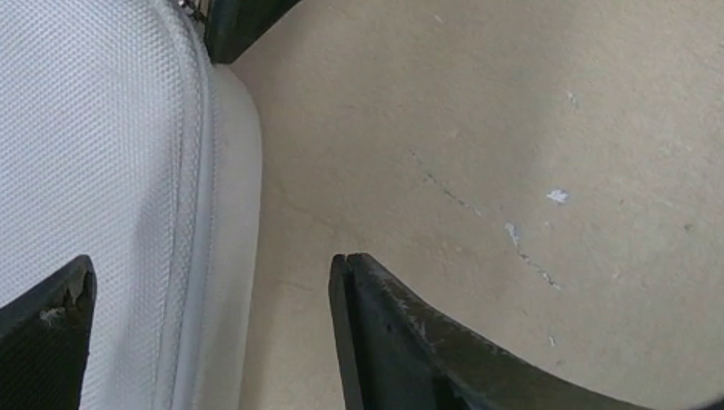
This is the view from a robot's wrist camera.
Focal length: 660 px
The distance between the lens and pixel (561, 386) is 0.089 m.
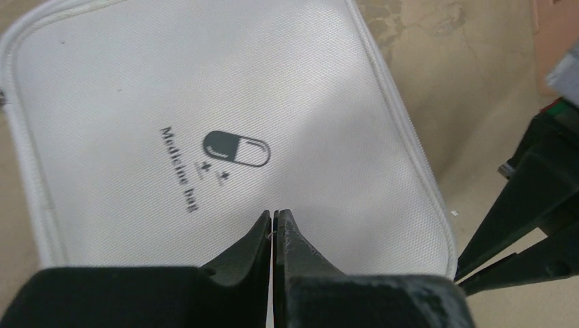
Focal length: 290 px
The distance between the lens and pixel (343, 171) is 0.171 m.
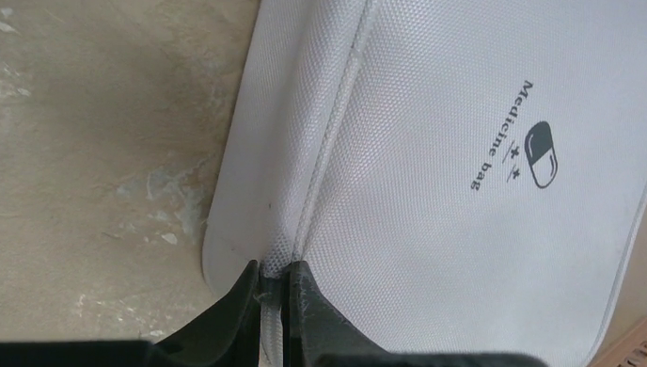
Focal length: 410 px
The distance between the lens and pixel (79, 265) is 0.181 m.
